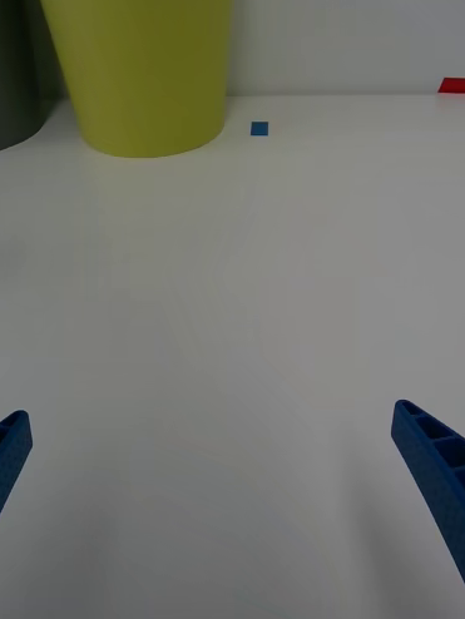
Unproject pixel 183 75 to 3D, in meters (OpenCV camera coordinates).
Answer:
(-0.044, -0.214, 0.436)

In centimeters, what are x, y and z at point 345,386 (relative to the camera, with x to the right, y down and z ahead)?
(6.0, 4.1, 27.0)

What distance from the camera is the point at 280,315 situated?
31.1cm

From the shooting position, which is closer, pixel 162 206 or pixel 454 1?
pixel 162 206

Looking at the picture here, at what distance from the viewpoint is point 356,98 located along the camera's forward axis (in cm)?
60.0

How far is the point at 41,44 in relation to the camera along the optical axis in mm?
557

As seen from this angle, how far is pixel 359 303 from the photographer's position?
32.0 cm

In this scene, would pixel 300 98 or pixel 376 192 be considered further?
pixel 300 98

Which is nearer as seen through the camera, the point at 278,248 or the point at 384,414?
the point at 384,414

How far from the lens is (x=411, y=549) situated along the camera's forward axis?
0.682ft

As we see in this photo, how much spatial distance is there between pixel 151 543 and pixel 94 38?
39.0 cm

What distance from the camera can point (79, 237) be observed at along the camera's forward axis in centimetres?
37.6

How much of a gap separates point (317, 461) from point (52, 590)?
0.408 feet

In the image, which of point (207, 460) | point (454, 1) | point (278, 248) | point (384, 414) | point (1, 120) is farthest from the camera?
point (454, 1)

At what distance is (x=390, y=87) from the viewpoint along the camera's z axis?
602 millimetres

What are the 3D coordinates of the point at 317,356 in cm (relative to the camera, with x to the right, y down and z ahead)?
(4.8, 2.6, 28.6)

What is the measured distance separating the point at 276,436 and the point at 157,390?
2.67 inches

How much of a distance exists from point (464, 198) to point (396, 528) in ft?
1.00

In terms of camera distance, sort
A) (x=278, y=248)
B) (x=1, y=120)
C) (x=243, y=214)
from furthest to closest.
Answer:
(x=1, y=120)
(x=243, y=214)
(x=278, y=248)

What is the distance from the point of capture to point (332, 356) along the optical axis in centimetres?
28.6

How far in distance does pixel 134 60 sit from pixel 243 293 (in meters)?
0.24

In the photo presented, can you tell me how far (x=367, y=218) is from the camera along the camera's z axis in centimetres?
39.5

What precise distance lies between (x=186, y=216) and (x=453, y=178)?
0.806ft
